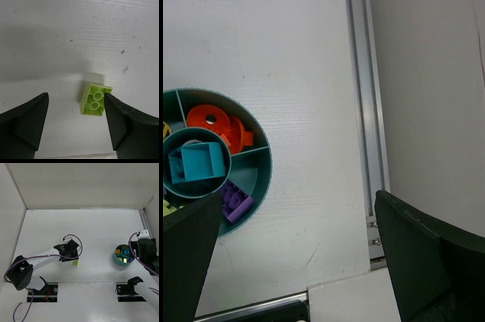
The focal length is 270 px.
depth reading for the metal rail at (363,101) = 45.2 cm
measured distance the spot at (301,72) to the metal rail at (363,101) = 12.0 cm
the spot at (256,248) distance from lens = 35.1 cm
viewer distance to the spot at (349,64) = 42.8 cm
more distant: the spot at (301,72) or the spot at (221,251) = the spot at (301,72)
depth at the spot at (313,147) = 39.5 cm
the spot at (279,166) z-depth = 37.2 cm
